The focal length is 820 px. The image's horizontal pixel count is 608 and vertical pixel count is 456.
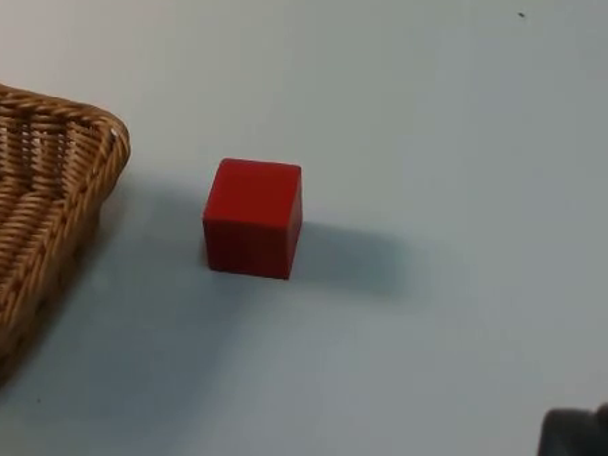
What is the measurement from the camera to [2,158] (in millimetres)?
524

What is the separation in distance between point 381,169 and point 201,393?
0.204m

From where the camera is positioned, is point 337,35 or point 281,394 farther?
point 337,35

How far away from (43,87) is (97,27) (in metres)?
0.080

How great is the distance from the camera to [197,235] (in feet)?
1.700

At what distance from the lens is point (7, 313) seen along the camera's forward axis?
0.414 m

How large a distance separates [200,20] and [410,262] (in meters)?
0.292

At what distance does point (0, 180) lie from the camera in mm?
532

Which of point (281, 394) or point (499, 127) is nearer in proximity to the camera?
point (281, 394)

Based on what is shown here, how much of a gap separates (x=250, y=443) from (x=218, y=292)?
0.329 feet

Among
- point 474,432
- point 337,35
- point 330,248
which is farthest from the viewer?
point 337,35

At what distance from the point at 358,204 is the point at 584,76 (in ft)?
0.706

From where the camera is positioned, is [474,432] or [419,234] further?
[419,234]

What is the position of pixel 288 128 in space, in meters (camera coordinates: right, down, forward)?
(-0.011, -0.071, 0.585)

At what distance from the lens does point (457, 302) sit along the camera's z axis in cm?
48.4

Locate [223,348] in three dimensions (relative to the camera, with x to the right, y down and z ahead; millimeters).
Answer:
(-45, 68, 462)

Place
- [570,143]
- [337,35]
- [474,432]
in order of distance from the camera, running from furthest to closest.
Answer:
[337,35], [570,143], [474,432]

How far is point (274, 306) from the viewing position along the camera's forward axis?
48.2 cm

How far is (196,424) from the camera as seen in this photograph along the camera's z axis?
431 millimetres

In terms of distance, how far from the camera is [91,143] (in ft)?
1.631

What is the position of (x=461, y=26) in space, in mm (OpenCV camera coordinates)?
(125, -161, 665)

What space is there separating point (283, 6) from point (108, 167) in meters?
0.273

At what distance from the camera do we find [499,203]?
0.537m
